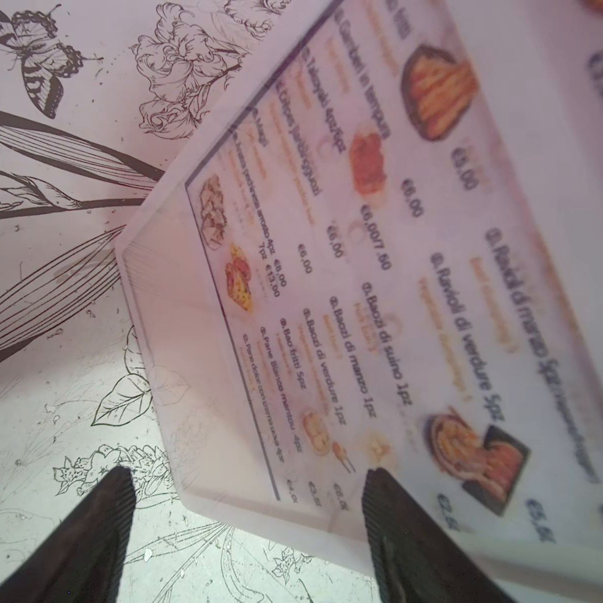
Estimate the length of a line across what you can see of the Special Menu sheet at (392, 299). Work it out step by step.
Real size ≈ 13.1 cm
Edge pixels: (307, 34), (466, 531)
Size in pixels = √((466 - 307)² + (531 - 34)²) = 522 px
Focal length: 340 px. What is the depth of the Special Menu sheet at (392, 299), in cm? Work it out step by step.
Depth = focal length × real size / size in pixels = 340 × 13.1 / 522 = 8.5 cm
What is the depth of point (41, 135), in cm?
23.5
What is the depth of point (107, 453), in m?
0.207
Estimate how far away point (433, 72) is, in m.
0.075
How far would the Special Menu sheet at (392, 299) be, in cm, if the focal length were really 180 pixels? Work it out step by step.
Depth = focal length × real size / size in pixels = 180 × 13.1 / 522 = 4.5 cm
